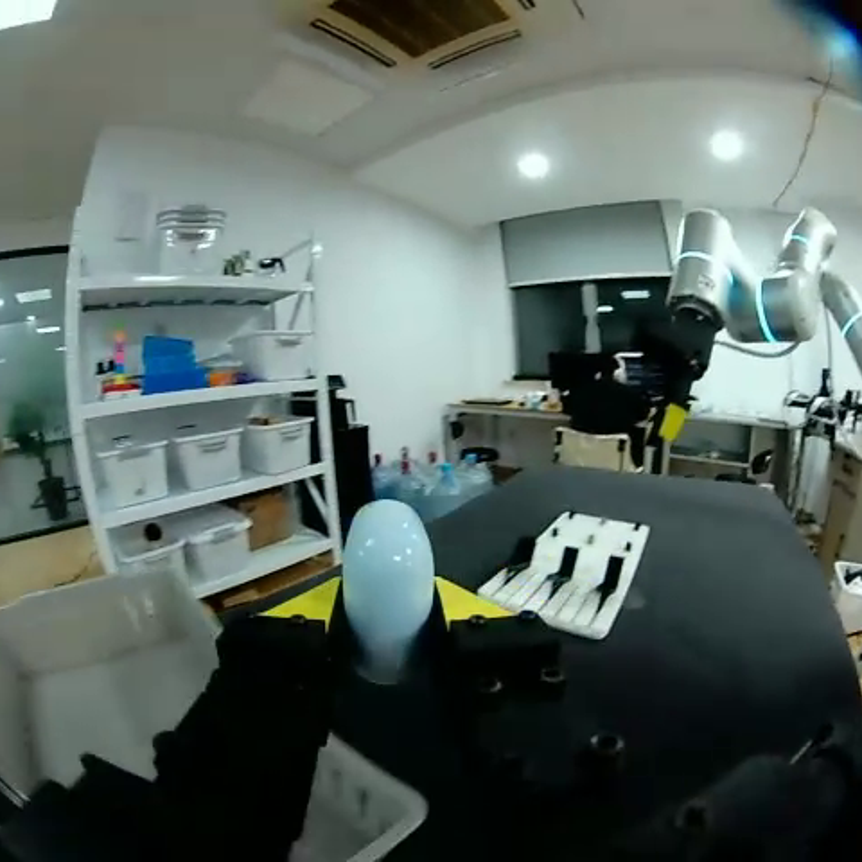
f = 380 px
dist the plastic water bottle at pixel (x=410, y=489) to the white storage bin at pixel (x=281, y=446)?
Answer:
79.0 cm
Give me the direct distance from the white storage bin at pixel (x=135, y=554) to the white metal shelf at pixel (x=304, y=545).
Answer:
87.3 cm
